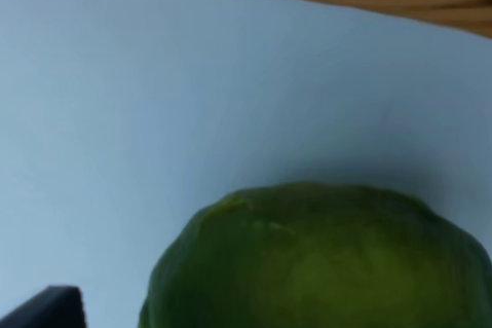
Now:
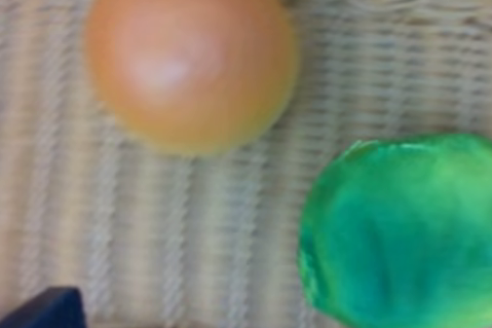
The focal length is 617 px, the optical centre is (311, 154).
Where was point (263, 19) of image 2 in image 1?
out of view
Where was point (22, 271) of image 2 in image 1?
out of view
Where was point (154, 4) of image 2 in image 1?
out of view
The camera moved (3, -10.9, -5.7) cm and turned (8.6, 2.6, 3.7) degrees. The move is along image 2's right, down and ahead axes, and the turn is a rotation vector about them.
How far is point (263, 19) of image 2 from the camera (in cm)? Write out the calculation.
Match in image 1: out of view, so can't triangulate
Depth ≈ 18.5 cm
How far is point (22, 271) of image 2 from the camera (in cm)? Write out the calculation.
Match in image 1: out of view, so can't triangulate
Depth ≈ 21.9 cm
